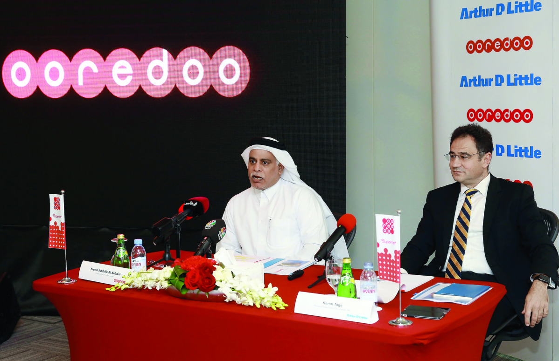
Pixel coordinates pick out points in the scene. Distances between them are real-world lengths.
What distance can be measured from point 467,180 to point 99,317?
2.02 m

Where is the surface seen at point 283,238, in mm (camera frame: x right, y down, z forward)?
(26, 384, 3437)

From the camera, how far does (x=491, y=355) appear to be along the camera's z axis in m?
2.34

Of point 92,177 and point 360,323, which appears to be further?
point 92,177

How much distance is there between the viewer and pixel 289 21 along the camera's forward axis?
13.7ft

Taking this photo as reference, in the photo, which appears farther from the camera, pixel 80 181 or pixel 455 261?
pixel 80 181

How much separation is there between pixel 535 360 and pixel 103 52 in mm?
4145

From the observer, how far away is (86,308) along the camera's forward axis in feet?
7.50

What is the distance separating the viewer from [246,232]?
3555 millimetres

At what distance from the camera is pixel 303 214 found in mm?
3435

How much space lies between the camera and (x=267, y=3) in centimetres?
420

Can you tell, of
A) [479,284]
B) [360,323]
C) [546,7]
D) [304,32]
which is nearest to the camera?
[360,323]

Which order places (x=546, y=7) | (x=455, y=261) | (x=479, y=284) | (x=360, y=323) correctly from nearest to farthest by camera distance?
(x=360, y=323) < (x=479, y=284) < (x=455, y=261) < (x=546, y=7)

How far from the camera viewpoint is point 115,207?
455 cm

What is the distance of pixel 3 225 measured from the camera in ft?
15.5

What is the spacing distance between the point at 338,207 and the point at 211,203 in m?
1.07

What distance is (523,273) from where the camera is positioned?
2.67 m

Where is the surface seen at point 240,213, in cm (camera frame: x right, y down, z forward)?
(-27, 23, 362)

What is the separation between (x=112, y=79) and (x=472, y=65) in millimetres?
2931

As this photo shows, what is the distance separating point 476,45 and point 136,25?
2765mm

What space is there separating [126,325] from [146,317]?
13 cm

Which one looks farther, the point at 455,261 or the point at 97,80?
the point at 97,80

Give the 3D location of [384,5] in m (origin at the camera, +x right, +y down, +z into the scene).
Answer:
(0.88, -1.47, 4.40)
